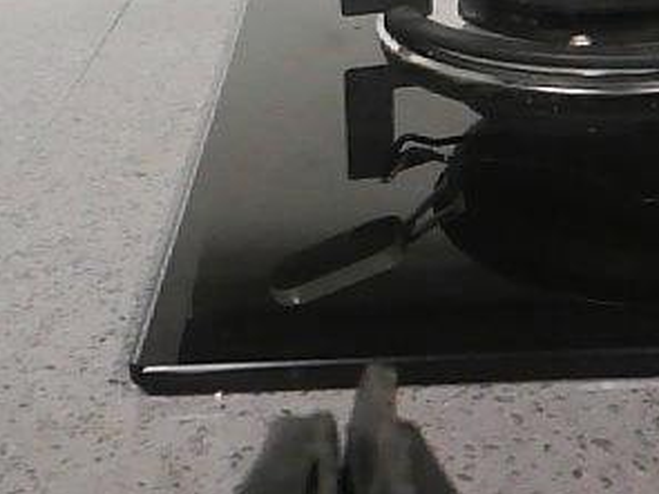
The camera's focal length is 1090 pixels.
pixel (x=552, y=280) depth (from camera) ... 269mm
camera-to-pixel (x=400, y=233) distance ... 295mm
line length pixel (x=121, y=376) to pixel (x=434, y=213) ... 101mm
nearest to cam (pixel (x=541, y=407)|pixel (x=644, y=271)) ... Pixel (x=541, y=407)
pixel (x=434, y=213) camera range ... 304mm
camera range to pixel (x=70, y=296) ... 284mm
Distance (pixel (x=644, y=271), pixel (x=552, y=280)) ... 23mm
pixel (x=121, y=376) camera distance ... 250mm
